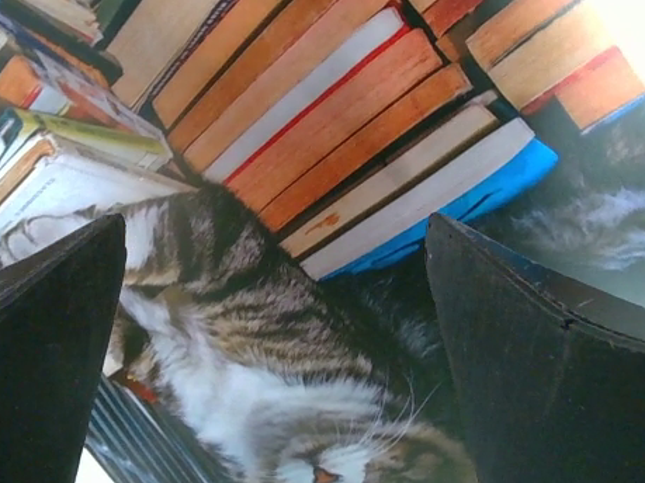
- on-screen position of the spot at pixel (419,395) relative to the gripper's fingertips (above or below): below
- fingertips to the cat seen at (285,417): 10 centimeters
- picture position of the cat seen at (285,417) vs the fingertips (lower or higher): lower
